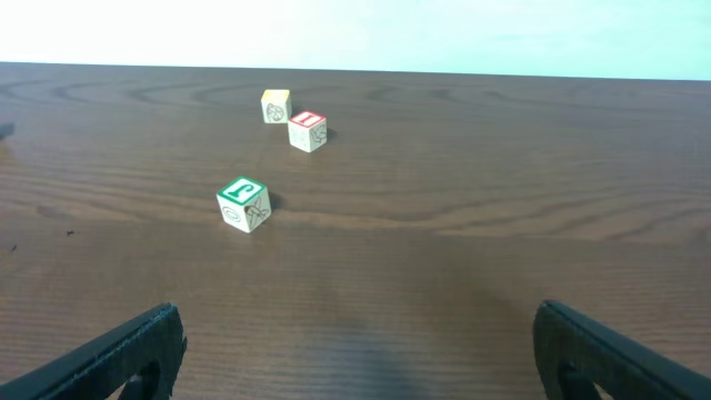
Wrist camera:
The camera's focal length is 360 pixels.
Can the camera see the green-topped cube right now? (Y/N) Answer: Y
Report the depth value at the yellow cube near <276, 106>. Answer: The distance between the camera and the yellow cube near <276, 106> comes out to 41.7 cm.
